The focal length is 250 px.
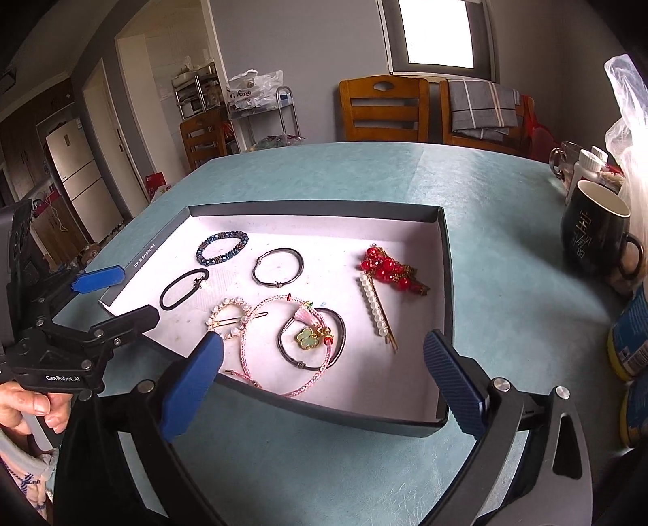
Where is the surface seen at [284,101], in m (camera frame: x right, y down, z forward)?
(-0.181, -0.823, 1.045)

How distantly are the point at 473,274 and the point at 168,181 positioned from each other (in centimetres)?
258.4

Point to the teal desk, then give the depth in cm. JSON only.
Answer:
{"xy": [506, 283], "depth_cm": 16.7}

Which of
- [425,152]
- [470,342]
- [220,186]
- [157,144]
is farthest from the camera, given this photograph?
[157,144]

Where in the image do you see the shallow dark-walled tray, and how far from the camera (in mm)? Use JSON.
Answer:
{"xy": [444, 283], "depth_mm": 143}

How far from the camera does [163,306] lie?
0.685 ft

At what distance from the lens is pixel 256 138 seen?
1.370 m

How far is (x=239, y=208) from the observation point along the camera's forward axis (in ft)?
0.855

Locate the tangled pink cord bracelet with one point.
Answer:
(259, 344)

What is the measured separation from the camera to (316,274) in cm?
21.1

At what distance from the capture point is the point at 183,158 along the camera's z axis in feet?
6.927

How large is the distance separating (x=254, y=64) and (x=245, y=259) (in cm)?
136.9

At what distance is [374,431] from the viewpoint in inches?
4.43

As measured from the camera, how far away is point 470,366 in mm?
74

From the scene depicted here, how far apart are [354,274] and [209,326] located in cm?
12.7

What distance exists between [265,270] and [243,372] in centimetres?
10.0

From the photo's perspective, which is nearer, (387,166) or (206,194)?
(387,166)

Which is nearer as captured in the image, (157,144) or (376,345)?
(376,345)

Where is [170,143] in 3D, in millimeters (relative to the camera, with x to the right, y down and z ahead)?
(-1482, -1212, 1920)

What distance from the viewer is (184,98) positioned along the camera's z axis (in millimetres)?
1813
